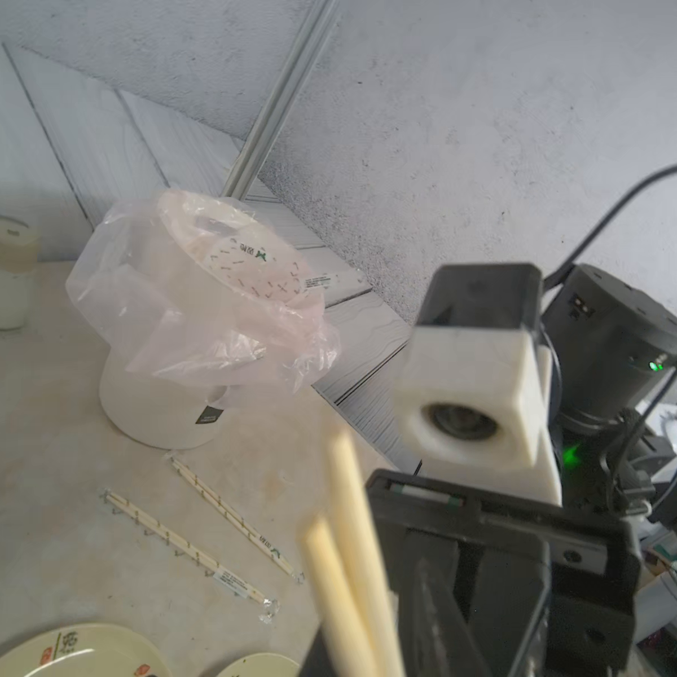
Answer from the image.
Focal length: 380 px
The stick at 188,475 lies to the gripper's left.
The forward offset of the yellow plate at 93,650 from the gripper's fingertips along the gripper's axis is 11.1 centimetres.
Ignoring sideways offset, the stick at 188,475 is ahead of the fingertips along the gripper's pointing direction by 28.8 centimetres.
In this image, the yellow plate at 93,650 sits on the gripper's left.
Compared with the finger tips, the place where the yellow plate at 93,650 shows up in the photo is lower.
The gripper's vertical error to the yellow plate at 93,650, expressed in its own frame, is 24.6 centimetres down.
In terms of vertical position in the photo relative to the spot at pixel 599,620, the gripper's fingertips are further up.
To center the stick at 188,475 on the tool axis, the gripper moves 23.3 centimetres left and 23.9 centimetres down.
